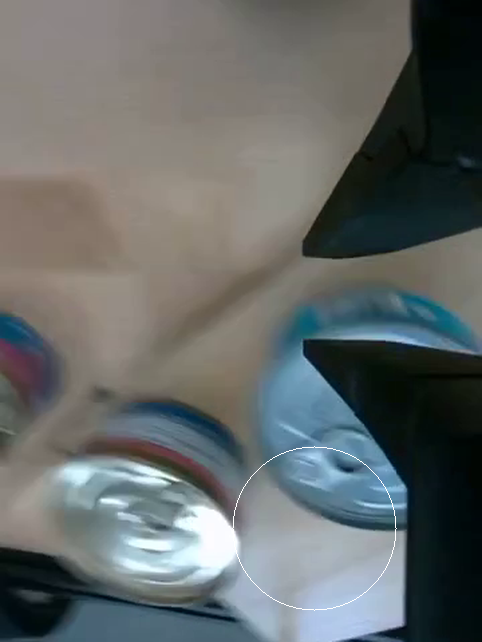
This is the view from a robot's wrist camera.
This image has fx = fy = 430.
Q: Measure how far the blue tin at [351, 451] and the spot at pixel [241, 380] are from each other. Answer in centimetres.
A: 5.7 cm
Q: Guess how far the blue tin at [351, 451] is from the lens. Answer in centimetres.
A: 14.9 cm
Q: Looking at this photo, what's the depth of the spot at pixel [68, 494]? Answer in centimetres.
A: 17.3 cm
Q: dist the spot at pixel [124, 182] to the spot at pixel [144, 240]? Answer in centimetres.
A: 2.8 cm
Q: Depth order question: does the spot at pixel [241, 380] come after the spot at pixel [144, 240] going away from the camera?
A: No
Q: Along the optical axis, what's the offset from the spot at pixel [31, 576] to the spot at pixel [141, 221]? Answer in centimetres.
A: -12.5 cm
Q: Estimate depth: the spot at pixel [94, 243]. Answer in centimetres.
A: 22.3 cm
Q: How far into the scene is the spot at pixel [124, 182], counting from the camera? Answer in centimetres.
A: 20.7 cm
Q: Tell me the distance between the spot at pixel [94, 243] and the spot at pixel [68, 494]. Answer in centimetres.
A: 12.1 cm
